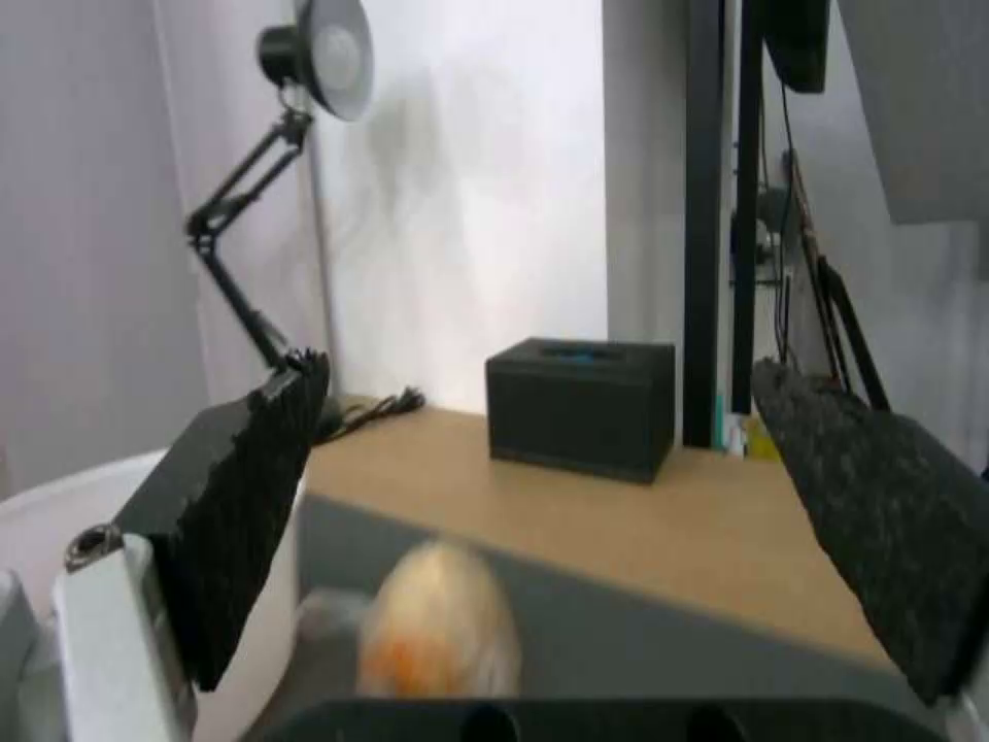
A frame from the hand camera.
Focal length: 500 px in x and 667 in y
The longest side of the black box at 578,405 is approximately 221 millimetres.
